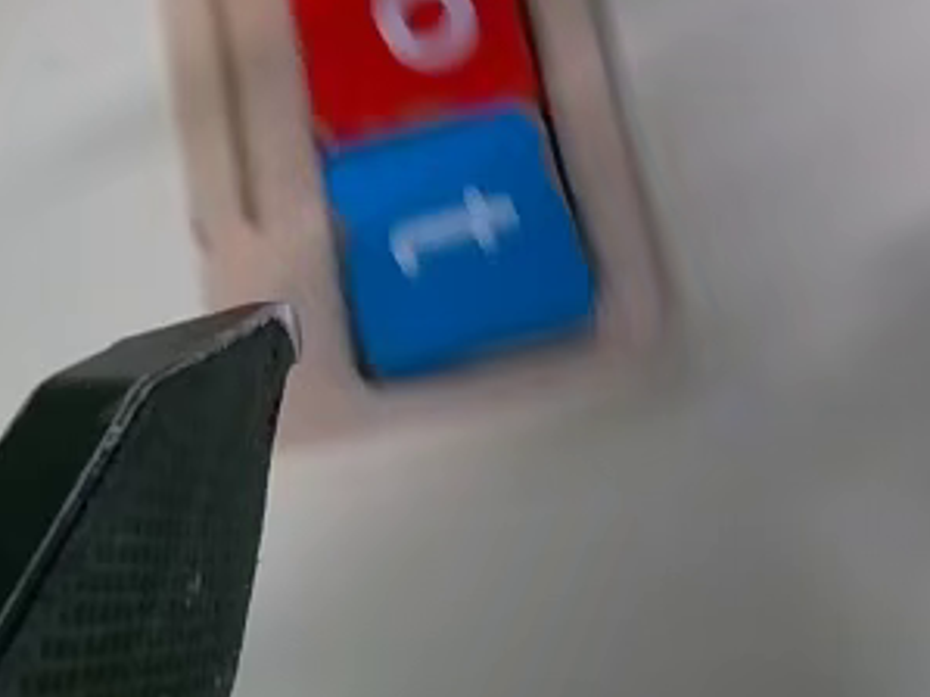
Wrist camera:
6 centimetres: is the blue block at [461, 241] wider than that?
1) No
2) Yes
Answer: 1)
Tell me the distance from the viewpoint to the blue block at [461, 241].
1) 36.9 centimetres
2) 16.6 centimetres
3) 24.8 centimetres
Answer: 2)
